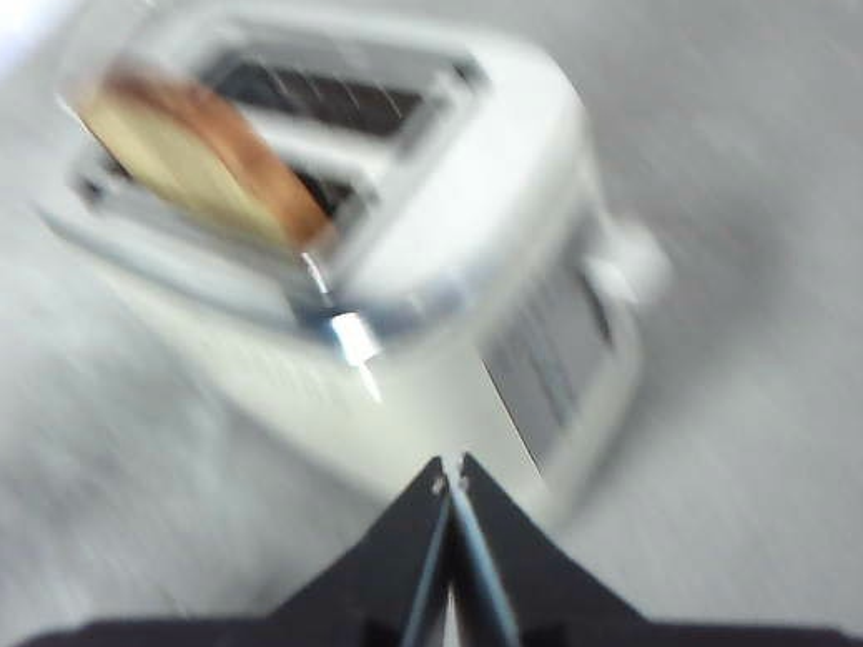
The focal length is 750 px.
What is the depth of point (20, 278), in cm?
64.2
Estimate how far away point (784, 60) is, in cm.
50.6
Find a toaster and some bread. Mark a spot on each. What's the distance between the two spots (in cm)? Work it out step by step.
Toaster: at (474, 295), depth ≈ 24.7 cm
Bread: at (182, 140), depth ≈ 26.5 cm
Offset in the image plane ≈ 11.7 cm
Depth offset = 26.5 - 24.7 = 1.8 cm
Straight-line distance = sqrt(offset in the image plane^2 + depth offset^2) = sqrt(11.7^2 + 1.8^2) = 11.8 cm
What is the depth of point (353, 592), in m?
0.084
